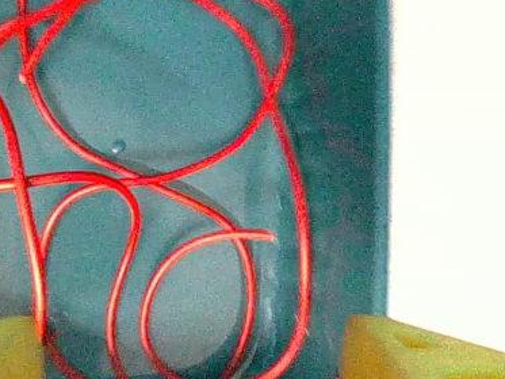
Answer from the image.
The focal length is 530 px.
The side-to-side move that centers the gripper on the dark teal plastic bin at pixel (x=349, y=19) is 5.6 centimetres right.
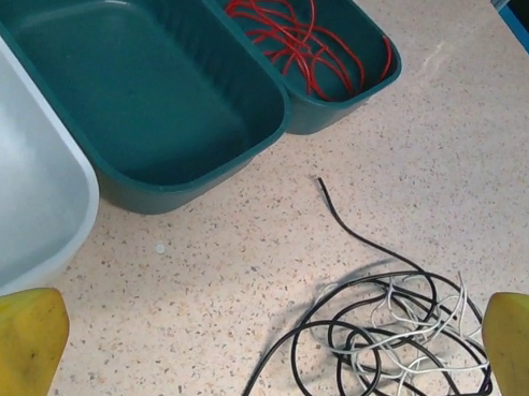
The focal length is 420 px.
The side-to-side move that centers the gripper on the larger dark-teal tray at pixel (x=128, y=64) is 13.4 centimetres left.
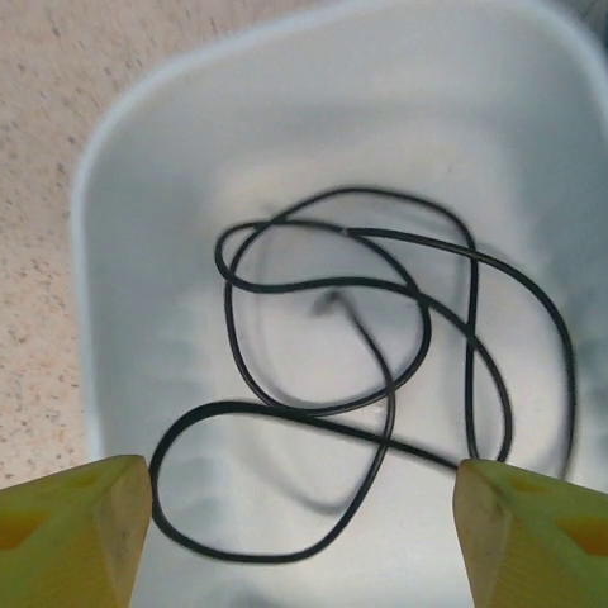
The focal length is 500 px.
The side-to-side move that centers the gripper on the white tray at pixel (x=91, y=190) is 6.9 centimetres left.
